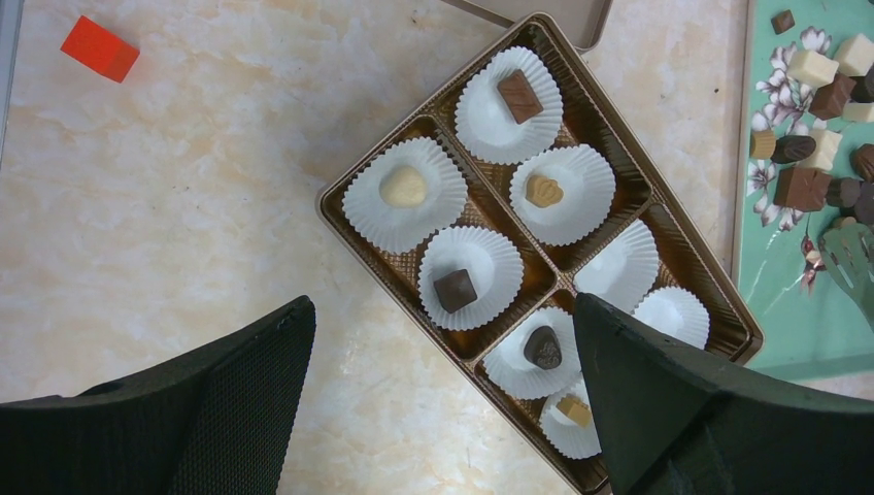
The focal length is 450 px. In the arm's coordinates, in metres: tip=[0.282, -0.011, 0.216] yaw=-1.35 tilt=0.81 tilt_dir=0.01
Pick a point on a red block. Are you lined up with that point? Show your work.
Red block: pixel (92, 45)
Where the gripper would land, going straight down: (393, 254)
Offset right in the image ≈ -0.183 m
Offset up in the image ≈ 0.131 m
Image right, in the arm's axes = (cos(yaw), sin(yaw)) = (cos(-1.35), sin(-1.35)) = (0.219, -0.976)
Image up, in the arm's axes = (-sin(yaw), cos(yaw)) = (0.976, 0.219)
Move = offset right · image right + offset up · image up = -0.183 · (0.219, -0.976) + 0.131 · (0.976, 0.219) = (0.088, 0.207) m
Goal = tip + move = (0.282, -0.011) + (0.088, 0.207) = (0.370, 0.196) m
Distance to move = √(0.088² + 0.207²) = 0.225 m
Lined up (within 0.02 m)? 0.225 ≥ 0.02, so no
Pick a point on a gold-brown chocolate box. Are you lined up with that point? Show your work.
Gold-brown chocolate box: pixel (596, 128)
Where the gripper would land, going straight down: (393, 254)
Offset right in the image ≈ 0.148 m
Offset up in the image ≈ 0.092 m
Image right, in the arm's axes = (cos(yaw), sin(yaw)) = (cos(-1.35), sin(-1.35)) = (0.219, -0.976)
Image up, in the arm's axes = (-sin(yaw), cos(yaw)) = (0.976, 0.219)
Move = offset right · image right + offset up · image up = 0.148 · (0.219, -0.976) + 0.092 · (0.976, 0.219) = (0.122, -0.124) m
Goal = tip + move = (0.282, -0.011) + (0.122, -0.124) = (0.404, -0.135) m
Distance to move = √(0.122² + (-0.124)²) = 0.174 m
Lined up (within 0.02 m)? 0.174 ≥ 0.02, so no
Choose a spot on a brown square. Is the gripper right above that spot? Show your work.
Brown square: pixel (802, 183)
Where the gripper would land, going straight down: (393, 254)
Offset right in the image ≈ 0.362 m
Offset up in the image ≈ 0.056 m
Image right, in the arm's axes = (cos(yaw), sin(yaw)) = (cos(-1.35), sin(-1.35)) = (0.219, -0.976)
Image up, in the arm's axes = (-sin(yaw), cos(yaw)) = (0.976, 0.219)
Move = offset right · image right + offset up · image up = 0.362 · (0.219, -0.976) + 0.056 · (0.976, 0.219) = (0.134, -0.341) m
Goal = tip + move = (0.282, -0.011) + (0.134, -0.341) = (0.416, -0.352) m
Distance to move = √(0.134² + (-0.341)²) = 0.366 m
Lined up (within 0.02 m)? 0.366 ≥ 0.02, so no
